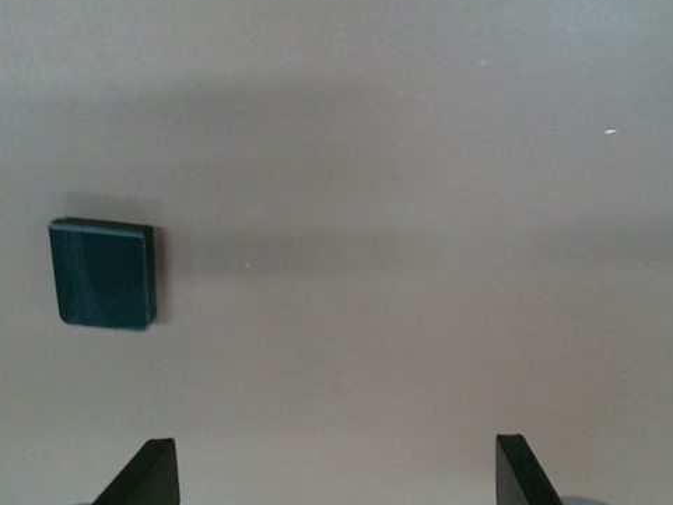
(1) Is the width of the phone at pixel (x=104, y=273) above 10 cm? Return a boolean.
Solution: False
